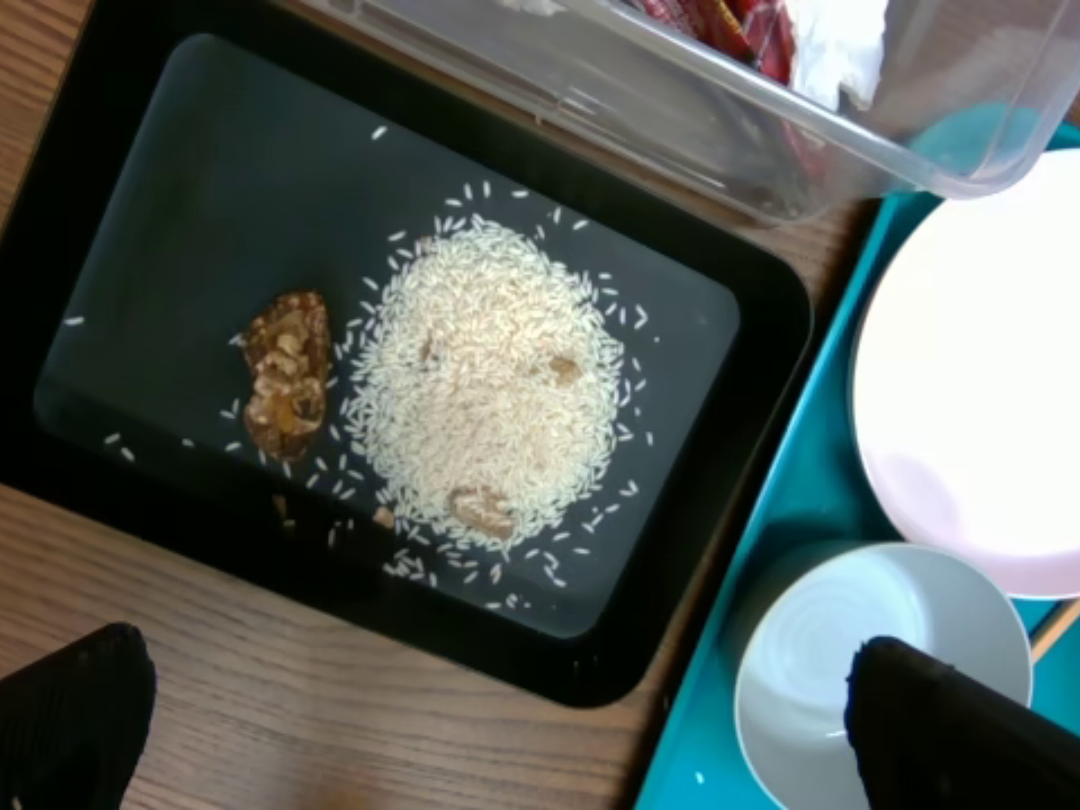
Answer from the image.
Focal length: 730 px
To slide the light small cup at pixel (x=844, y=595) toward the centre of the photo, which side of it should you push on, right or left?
right
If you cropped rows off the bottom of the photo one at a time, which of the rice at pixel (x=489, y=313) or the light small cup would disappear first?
the light small cup
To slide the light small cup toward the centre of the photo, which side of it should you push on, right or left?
right
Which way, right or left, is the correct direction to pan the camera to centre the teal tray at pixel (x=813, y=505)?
right
